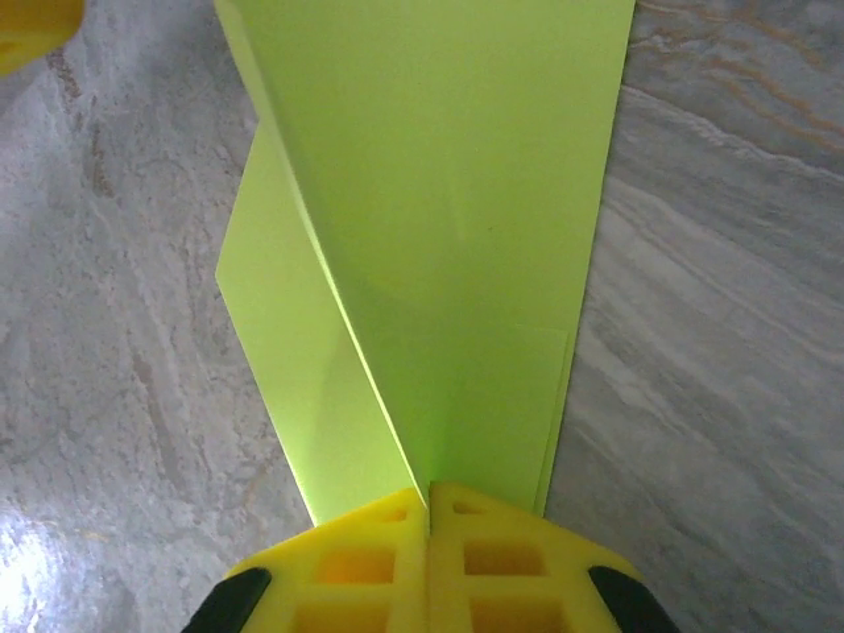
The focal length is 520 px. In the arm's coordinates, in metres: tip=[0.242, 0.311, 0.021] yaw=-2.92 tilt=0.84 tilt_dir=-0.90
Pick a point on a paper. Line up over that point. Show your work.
Paper: at (435, 132)
Where the gripper would land: (441, 509)
Offset right in the image: about 0.003 m
Offset up in the image: about 0.079 m
Image right, in the arm's axes = (cos(yaw), sin(yaw)) = (cos(-2.92), sin(-2.92)) = (-0.976, -0.220)
Image up, in the arm's axes = (-sin(yaw), cos(yaw)) = (0.220, -0.976)
Move = offset right * image right + offset up * image up = 0.003 * (-0.976, -0.220) + 0.079 * (0.220, -0.976) = (0.014, -0.078) m
Target = tip + move = (0.242, 0.311) + (0.014, -0.078) = (0.256, 0.233) m
Length of the move = sqrt(0.014^2 + (-0.078)^2) = 0.079 m
Lined up before moving (within 0.02 m)? 0.079 >= 0.02, so no
